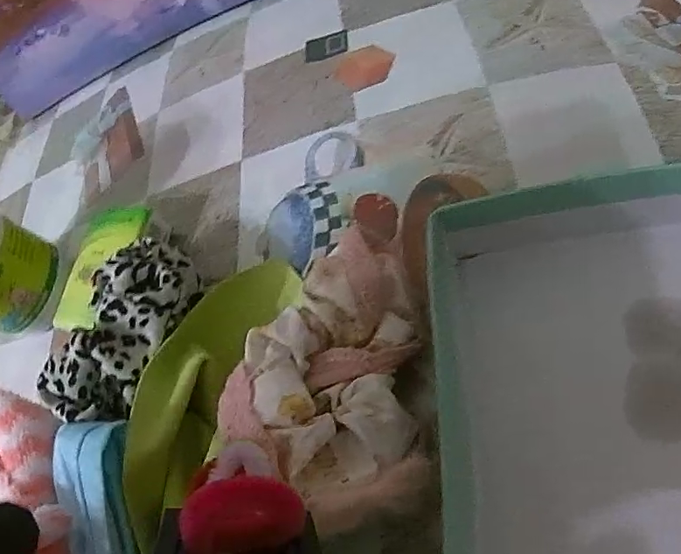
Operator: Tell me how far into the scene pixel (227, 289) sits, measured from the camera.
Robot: Looks like 21.3 centimeters.
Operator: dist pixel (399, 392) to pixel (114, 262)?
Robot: I'd say 11.7 centimeters.
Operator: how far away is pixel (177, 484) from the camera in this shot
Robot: Its depth is about 16.1 centimeters.
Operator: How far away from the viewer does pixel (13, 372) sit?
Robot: I'd say 26.9 centimeters.
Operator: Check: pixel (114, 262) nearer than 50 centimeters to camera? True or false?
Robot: true
